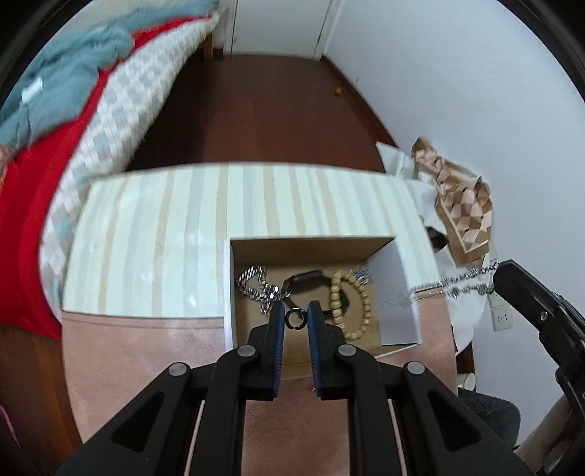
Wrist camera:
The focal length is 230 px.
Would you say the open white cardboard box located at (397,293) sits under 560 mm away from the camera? yes
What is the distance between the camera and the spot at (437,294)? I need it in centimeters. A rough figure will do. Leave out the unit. 30
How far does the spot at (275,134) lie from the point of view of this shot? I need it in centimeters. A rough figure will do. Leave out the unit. 101
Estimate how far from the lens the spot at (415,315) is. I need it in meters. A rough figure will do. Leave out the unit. 0.20
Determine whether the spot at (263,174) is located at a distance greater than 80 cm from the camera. no
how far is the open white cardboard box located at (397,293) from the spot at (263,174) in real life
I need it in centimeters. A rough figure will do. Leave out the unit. 24
